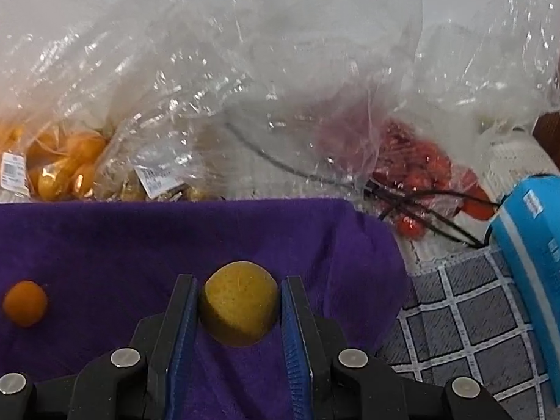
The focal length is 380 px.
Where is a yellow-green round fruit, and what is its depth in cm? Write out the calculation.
Pixel: (240, 298)
Opposite edges: (210, 333), (269, 274)
Apparent span = sqrt((269 - 210)^2 + (333 - 274)^2) = 83 px
Actual span: about 2.6 cm
Depth = focal length * actual span / apparent span = 380 * 2.6 / 83 = 11.9 cm
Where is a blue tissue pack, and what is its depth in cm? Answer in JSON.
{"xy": [559, 245], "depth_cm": 17.3}
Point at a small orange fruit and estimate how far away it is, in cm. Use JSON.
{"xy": [26, 300], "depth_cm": 22.1}
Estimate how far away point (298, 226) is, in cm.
25.4
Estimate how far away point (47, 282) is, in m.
0.258
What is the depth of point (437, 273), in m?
0.238
